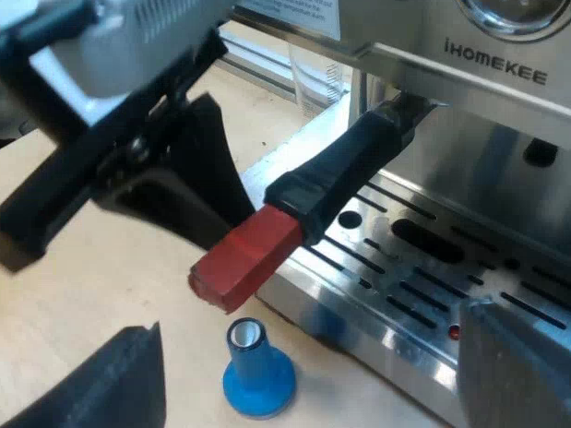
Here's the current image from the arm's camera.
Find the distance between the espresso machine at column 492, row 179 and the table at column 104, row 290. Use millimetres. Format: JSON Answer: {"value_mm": 312}
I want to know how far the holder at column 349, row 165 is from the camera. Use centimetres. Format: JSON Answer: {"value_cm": 25.0}
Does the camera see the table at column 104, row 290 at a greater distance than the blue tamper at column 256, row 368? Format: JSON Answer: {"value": true}
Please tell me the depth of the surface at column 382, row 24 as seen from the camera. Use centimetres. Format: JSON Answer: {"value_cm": 22.6}
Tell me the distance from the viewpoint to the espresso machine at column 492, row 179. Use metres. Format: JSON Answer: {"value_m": 0.380}
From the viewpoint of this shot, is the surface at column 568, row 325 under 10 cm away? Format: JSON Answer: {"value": false}
